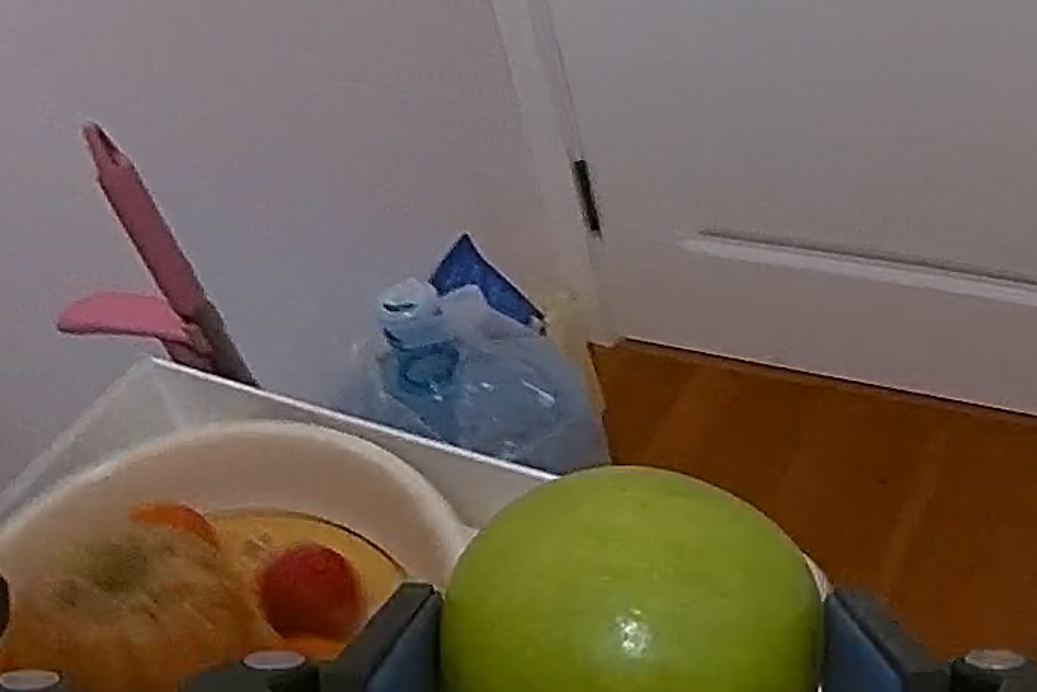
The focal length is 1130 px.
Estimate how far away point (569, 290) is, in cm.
154.5
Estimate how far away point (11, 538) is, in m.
0.346
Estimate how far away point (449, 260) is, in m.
1.319
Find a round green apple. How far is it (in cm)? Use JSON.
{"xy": [630, 629], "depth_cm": 11.4}
